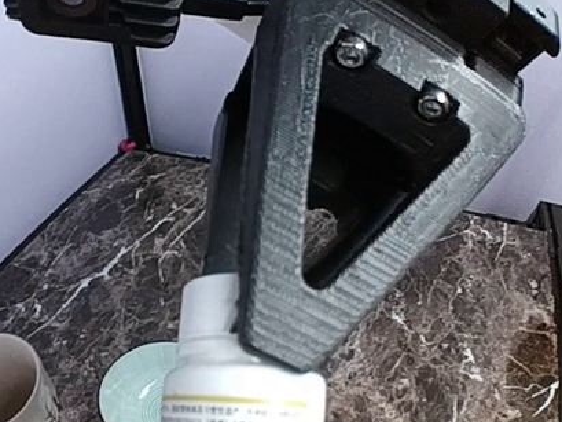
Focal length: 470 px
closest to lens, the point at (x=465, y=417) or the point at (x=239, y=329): point at (x=239, y=329)
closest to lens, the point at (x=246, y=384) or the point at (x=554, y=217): point at (x=246, y=384)
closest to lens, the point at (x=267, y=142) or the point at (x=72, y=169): point at (x=267, y=142)
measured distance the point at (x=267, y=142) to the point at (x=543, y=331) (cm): 53.2
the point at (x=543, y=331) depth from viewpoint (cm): 48.7
